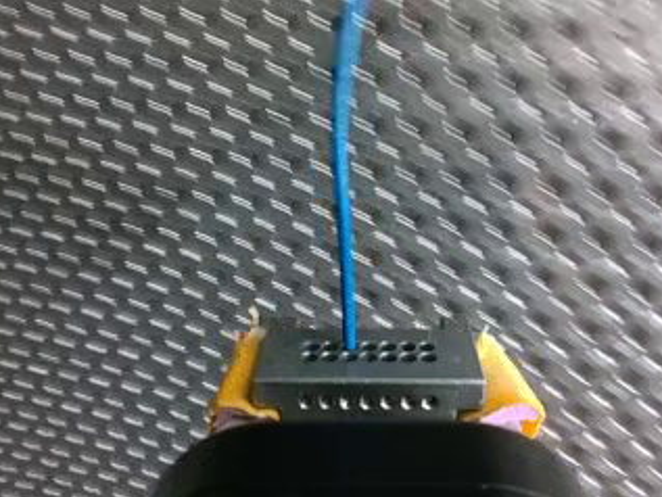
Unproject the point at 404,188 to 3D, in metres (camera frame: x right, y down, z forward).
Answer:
(0.033, -0.027, 0.282)

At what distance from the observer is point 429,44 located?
0.26 metres

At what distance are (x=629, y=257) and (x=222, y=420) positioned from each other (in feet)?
0.68

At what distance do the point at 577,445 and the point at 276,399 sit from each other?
8.80 inches

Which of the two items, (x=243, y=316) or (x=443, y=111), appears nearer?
(x=443, y=111)

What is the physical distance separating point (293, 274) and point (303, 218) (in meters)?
0.03

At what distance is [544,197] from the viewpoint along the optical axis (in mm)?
265

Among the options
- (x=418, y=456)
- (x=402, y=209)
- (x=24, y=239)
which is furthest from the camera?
(x=24, y=239)

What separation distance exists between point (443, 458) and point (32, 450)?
37.3cm

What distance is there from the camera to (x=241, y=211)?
1.007 ft

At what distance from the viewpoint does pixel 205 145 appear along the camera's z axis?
0.30 meters

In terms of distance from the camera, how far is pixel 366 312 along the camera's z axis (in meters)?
0.30

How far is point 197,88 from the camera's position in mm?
298

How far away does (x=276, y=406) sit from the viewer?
0.11 m

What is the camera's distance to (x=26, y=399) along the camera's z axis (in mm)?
375

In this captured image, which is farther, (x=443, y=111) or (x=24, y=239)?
(x=24, y=239)

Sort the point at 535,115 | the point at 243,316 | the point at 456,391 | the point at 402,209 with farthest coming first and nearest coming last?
the point at 243,316 → the point at 402,209 → the point at 535,115 → the point at 456,391

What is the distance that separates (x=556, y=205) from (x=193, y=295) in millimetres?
183

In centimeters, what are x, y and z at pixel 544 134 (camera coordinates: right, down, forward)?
(8.9, -4.7, 26.0)

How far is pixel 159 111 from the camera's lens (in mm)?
306

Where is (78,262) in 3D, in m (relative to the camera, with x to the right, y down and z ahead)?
(-0.134, 0.007, 0.341)

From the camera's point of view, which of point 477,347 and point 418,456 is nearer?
point 418,456
